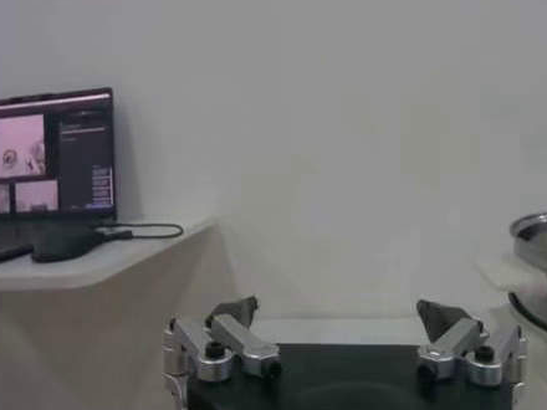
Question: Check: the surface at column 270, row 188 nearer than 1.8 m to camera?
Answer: Yes.

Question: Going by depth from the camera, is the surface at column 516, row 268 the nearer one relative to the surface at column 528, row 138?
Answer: Yes.

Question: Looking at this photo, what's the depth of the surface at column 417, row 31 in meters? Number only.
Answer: 0.669

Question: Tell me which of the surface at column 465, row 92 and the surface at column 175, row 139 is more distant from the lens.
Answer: surface at column 175, row 139

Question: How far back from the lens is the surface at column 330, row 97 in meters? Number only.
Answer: 0.724

